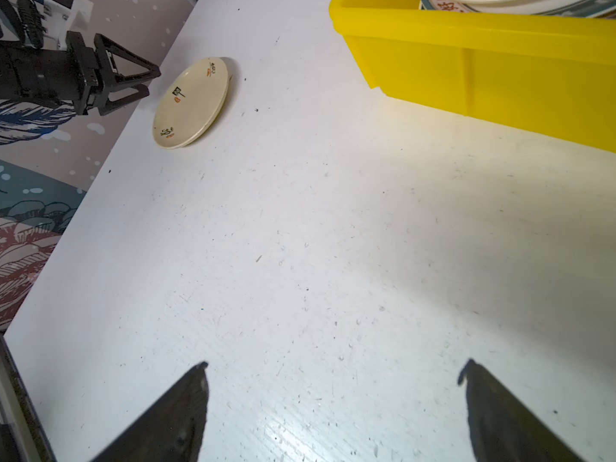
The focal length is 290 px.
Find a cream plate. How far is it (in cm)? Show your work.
Position in the image: (191, 104)
Opposite edges: (164, 147), (219, 58)
Span in the image = sqrt((219 - 164)**2 + (147 - 58)**2) = 105 px
Real span ~ 15.1 cm
Depth = focal length * real span / span in the image = 290 * 15.1 / 105 = 41.7 cm
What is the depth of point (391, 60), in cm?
23.4
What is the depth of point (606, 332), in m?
0.17
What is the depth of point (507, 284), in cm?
19.7
